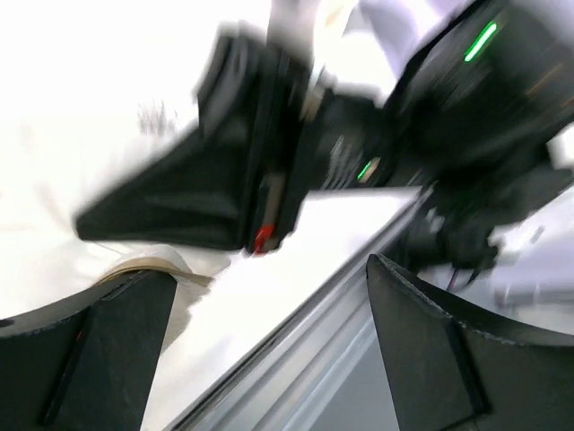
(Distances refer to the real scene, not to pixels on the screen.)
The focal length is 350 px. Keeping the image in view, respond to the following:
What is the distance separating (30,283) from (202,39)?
296mm

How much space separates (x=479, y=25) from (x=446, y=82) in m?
0.023

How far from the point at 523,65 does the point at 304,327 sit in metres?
0.313

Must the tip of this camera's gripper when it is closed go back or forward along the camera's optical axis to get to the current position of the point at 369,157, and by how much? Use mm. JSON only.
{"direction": "forward", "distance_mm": 33}

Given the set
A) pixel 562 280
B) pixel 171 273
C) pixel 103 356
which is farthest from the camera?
pixel 562 280

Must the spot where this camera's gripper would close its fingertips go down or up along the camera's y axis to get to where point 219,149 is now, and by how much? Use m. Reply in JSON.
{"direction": "up", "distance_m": 0.049}

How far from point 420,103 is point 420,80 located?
1.1cm

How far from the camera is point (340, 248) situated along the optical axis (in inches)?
17.83

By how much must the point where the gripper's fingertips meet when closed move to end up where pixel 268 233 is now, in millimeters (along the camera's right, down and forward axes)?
(-3, -10, 30)

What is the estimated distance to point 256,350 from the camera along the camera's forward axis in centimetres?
33.4

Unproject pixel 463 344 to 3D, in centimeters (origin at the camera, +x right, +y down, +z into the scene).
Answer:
(3.5, 2.5, 6.9)

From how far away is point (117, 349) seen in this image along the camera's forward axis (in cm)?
9.8

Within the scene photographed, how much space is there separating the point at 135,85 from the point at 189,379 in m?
0.262

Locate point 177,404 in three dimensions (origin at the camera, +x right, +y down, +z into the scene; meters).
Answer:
(-0.086, 0.147, 0.275)

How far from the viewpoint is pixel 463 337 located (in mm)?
70

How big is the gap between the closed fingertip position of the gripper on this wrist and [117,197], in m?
0.079

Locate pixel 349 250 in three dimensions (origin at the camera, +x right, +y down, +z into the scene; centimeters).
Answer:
(8.4, 4.4, 46.5)

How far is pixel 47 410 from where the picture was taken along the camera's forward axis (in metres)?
0.071

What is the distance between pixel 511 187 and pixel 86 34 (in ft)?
1.148

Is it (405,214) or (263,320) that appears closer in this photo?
(263,320)

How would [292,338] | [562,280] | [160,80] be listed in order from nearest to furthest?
1. [160,80]
2. [292,338]
3. [562,280]

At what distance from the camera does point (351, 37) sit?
61.5cm

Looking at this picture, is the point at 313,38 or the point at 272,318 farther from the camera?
the point at 272,318

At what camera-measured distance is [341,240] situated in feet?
1.504

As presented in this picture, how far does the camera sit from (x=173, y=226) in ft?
0.597

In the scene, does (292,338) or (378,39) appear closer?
(292,338)

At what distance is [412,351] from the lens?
0.320ft
